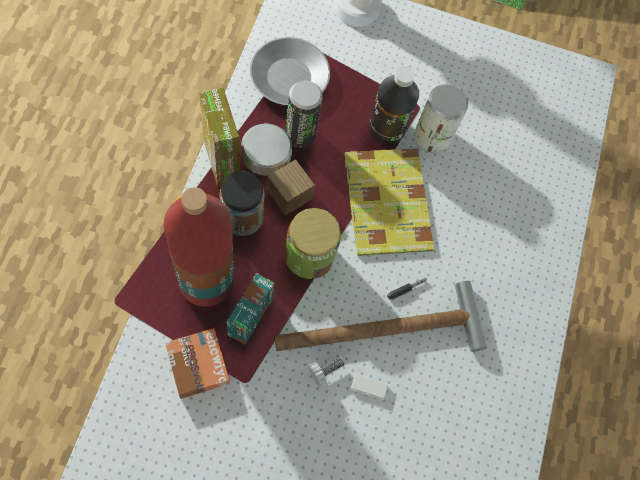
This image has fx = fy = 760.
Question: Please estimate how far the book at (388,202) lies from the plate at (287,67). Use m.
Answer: 0.3

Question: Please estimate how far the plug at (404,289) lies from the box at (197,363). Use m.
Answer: 0.3

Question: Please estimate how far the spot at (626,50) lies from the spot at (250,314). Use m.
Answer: 1.8

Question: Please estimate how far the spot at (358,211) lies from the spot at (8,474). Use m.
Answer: 1.1

